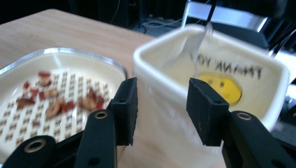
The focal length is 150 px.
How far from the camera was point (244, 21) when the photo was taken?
147.7 centimetres

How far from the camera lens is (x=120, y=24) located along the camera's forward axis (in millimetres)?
1588

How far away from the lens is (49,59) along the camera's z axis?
0.202m

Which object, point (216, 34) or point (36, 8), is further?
point (36, 8)

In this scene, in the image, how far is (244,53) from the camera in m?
0.225

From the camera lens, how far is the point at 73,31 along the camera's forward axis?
1.682ft

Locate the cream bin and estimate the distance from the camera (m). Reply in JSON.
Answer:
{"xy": [244, 84], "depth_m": 0.242}

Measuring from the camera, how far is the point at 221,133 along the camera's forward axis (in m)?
0.074

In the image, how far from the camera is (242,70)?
0.773 ft

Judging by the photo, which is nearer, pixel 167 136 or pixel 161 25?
pixel 167 136

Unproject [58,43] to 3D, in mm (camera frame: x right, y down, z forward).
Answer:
(-266, -119, 449)

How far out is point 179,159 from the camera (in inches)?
8.75

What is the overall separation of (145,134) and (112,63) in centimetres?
13.7

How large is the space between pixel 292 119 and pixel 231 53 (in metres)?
1.223

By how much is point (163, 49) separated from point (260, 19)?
5.554ft

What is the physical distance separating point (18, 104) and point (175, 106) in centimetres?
17.2

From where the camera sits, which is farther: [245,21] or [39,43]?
[245,21]

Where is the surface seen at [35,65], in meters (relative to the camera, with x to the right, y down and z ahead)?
(-0.144, -0.023, 0.193)
